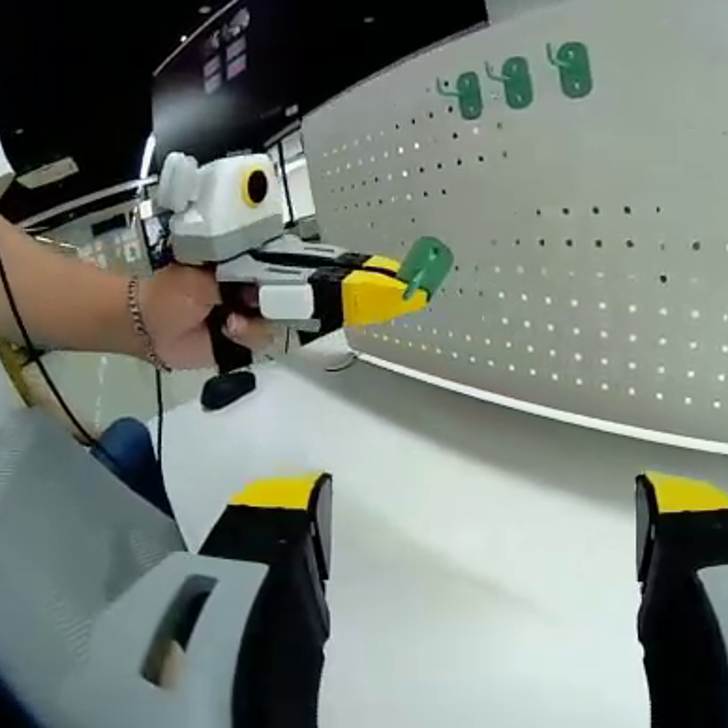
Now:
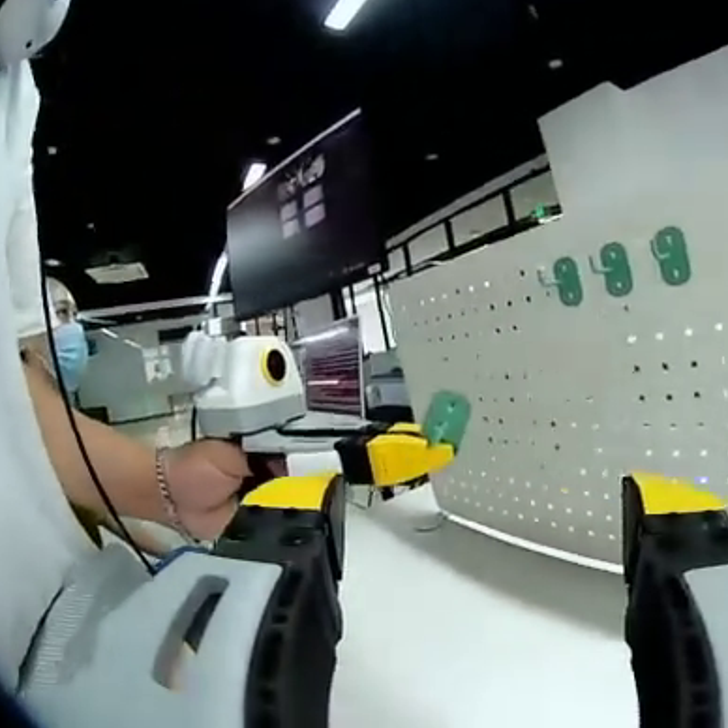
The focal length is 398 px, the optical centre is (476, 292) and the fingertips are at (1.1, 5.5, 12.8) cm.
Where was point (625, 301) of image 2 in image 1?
[524, 114]
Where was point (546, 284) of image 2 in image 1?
[448, 95]
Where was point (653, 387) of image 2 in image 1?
[554, 230]
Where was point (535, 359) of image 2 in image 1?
[436, 178]
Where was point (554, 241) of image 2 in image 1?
[458, 57]
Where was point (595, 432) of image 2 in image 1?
[496, 276]
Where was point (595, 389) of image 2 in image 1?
[496, 227]
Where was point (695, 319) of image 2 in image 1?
[595, 138]
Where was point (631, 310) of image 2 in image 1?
[530, 125]
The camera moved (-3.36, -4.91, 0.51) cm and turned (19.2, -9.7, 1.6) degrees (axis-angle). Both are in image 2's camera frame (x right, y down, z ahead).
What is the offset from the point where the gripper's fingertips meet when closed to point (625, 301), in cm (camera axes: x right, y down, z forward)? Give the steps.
In image 1: (524, 114)
Lens distortion: too large to triangulate
Depth: about 31.3 cm
Right of the camera: about 12.3 cm
Down from the camera: about 0.7 cm
From the fingertips = (right, down, depth) - fingertips = (12.3, 0.7, 31.3) - (1.1, 5.5, 12.8) = (11.2, -4.8, 18.5) cm
Would closing now pinch that exact spot? no
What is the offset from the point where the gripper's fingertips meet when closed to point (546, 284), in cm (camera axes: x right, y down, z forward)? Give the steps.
In image 1: (448, 95)
Lens distortion: too large to triangulate
Depth: about 37.2 cm
Right of the camera = (x - centre x) * depth / focal length = (546 - 476) * 37.2 / 398 = 6.5 cm
Down from the camera = (y - centre y) * depth / focal length = (284 - 292) * 37.2 / 398 = -0.7 cm
From the fingertips = (right, down, depth) - fingertips = (6.5, -0.7, 37.2) - (1.1, 5.5, 12.8) = (5.4, -6.2, 24.4) cm
Would closing now pinch that exact spot? no
